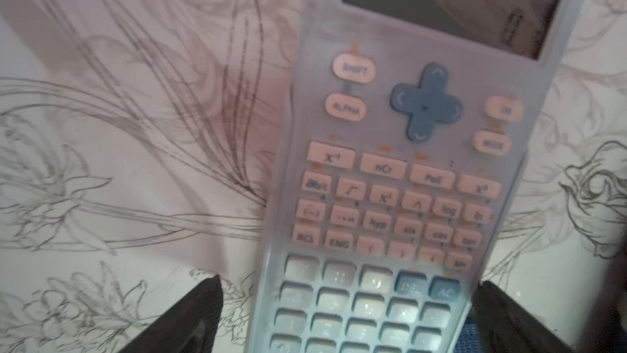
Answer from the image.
How far do I shift left or right to line up with the pale blue calculator near (411, 182) (mm)? Answer in JSON. Positive means right.
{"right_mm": 19}
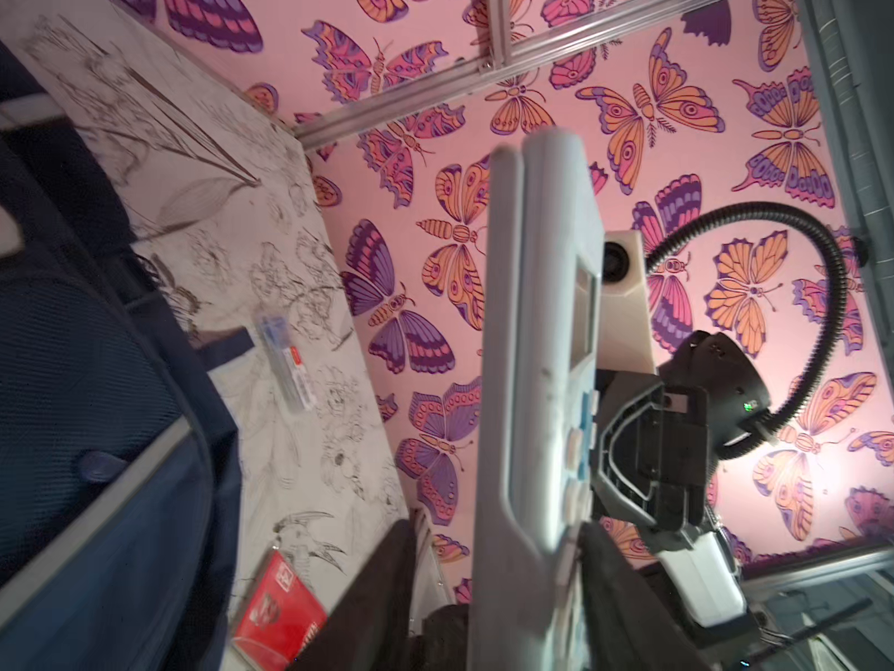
How far do I shift left or right to line up with the backpack near (66, 377) (mm)? Answer in JSON. Count right as positive.
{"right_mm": -205}
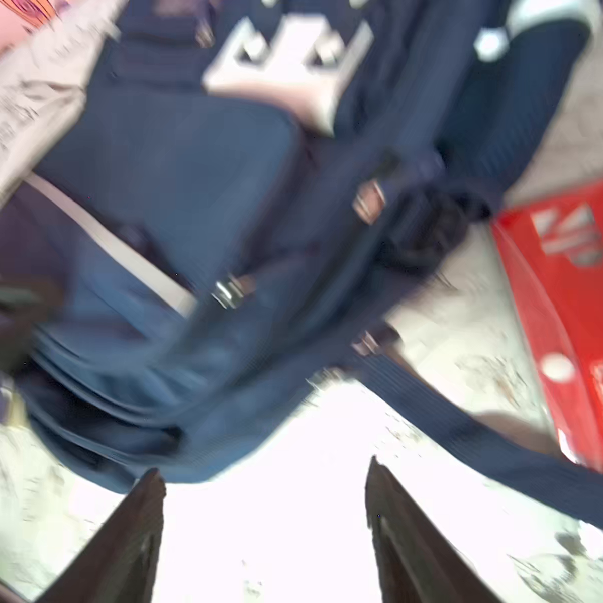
How far do I shift left or right to line up with the dangling strap near (518, 454) (mm)? Answer in JSON. Use signs: + is right.
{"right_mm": 133}
